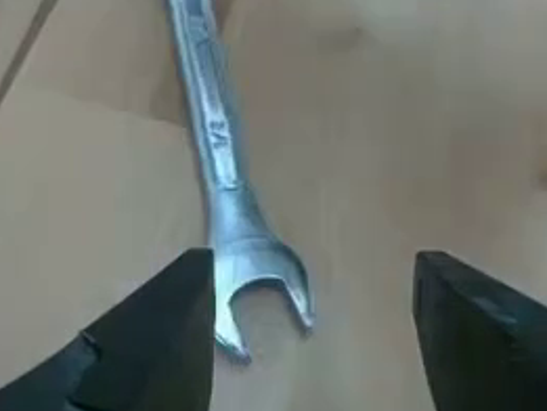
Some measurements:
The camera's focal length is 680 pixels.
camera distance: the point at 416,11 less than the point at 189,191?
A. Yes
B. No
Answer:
B.
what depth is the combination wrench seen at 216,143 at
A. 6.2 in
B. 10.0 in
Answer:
A.
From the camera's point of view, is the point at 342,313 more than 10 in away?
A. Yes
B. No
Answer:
B.
